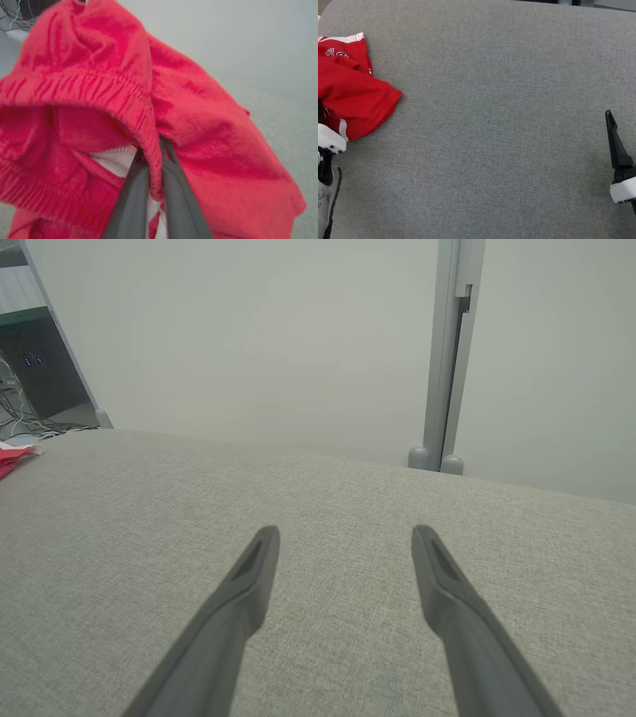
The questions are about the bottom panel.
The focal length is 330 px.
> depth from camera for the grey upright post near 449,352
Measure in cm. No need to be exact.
53
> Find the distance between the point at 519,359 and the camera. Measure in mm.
475
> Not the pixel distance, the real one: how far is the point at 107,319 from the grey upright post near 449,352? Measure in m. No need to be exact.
0.81
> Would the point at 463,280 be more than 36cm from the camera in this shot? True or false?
true
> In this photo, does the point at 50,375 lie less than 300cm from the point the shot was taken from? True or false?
true
